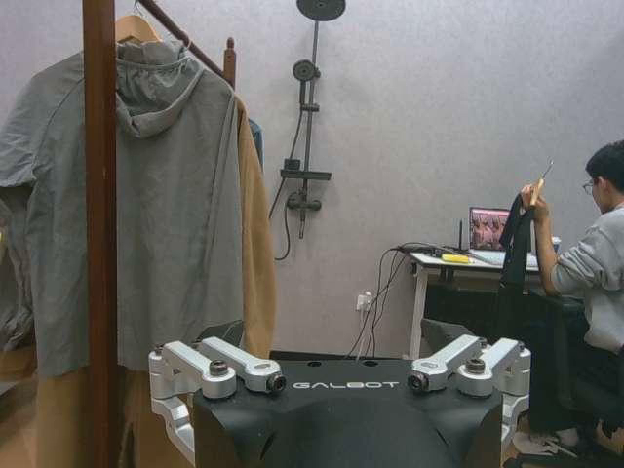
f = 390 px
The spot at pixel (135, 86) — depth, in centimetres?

Approximately 74 centimetres.

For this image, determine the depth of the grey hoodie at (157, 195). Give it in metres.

Somewhere near 0.76 metres.

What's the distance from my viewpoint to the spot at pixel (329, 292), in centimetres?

It's 228 centimetres away.

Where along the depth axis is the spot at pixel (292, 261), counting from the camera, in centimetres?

Roughly 226 centimetres.

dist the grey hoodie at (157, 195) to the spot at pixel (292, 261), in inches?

Roughly 60 inches in a straight line.

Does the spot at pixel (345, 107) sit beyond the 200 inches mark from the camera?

no

